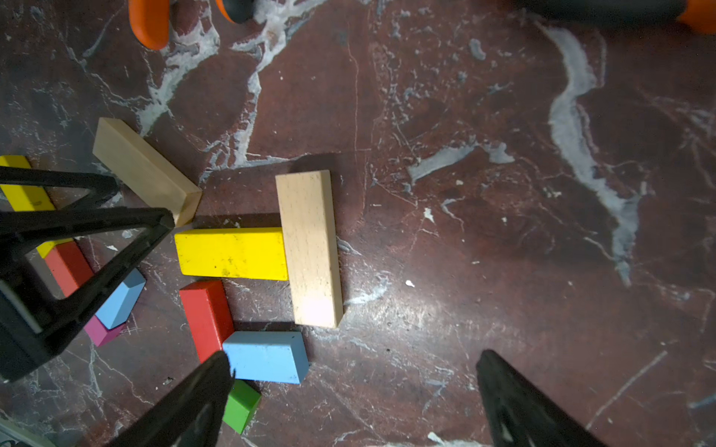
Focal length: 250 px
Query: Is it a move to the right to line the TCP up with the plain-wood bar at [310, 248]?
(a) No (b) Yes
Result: a
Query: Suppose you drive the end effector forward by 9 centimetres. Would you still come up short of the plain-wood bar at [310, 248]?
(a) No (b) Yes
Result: a
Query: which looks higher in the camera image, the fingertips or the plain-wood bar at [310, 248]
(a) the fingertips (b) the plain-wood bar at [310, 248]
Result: b
